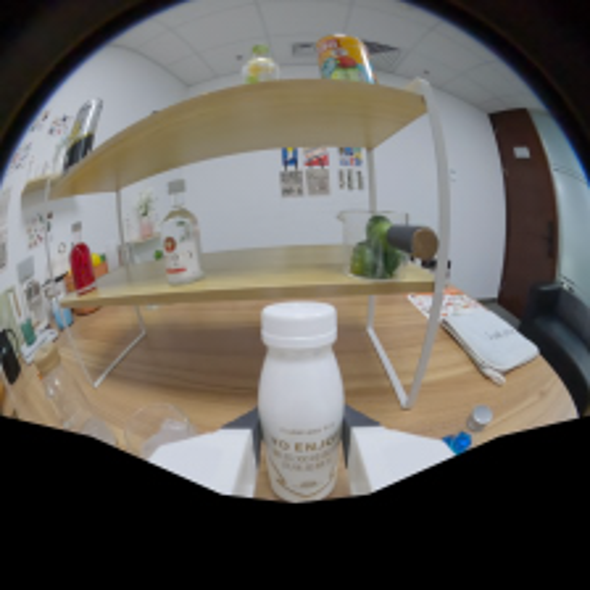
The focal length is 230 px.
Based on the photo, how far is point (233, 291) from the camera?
0.580 ft

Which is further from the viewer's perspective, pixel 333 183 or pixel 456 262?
pixel 456 262

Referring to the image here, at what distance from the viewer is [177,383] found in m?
0.291

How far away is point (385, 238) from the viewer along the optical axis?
0.156 metres

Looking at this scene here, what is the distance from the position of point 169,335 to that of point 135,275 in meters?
0.196

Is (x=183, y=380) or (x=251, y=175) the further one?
(x=251, y=175)

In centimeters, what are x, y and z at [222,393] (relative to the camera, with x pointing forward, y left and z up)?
(27.7, 9.6, -12.9)

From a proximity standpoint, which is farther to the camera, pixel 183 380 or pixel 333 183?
pixel 333 183

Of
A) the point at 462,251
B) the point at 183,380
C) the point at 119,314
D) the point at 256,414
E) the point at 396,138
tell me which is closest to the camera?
the point at 256,414

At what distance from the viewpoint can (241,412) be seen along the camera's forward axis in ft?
0.808

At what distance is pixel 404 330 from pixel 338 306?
0.167 metres

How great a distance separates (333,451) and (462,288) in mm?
2680

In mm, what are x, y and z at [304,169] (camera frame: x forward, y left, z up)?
(1722, -76, 1063)

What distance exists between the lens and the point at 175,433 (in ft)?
0.479

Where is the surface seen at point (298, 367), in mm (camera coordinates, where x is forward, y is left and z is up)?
(93, -2, -29)

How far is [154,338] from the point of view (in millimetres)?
411

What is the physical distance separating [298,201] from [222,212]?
2.221 feet

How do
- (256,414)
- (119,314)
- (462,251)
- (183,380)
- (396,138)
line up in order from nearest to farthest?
(256,414), (183,380), (119,314), (396,138), (462,251)

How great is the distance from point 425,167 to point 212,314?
219.1 centimetres

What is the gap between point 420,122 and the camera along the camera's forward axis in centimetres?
145.6

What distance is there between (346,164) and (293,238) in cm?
80.4

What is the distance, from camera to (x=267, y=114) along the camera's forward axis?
0.550 feet

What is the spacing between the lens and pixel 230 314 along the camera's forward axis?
19.94 inches
